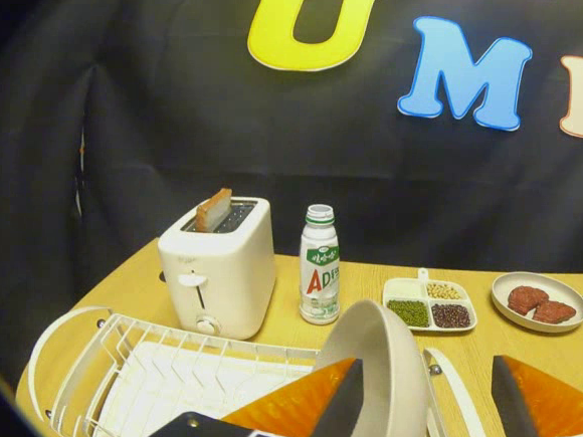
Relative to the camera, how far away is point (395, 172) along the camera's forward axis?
0.734 metres

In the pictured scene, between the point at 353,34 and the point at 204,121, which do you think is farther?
the point at 204,121

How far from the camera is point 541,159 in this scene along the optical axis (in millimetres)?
655

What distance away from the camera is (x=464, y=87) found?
0.651 meters

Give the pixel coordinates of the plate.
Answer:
(388, 413)

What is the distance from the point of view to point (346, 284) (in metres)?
0.590

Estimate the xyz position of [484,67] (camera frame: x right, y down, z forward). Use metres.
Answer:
(0.424, -0.442, 0.627)

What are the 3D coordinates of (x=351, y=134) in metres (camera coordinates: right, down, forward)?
(0.126, -0.221, 0.726)

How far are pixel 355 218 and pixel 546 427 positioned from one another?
0.731m

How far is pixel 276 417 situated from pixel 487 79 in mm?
850

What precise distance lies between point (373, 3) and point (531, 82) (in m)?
0.474

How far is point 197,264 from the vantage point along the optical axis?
393mm

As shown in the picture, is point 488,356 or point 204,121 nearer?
point 488,356

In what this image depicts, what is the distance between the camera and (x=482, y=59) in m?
0.622

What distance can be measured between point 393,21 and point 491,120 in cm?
37.9

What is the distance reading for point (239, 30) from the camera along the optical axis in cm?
69.0

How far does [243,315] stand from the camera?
0.423 meters
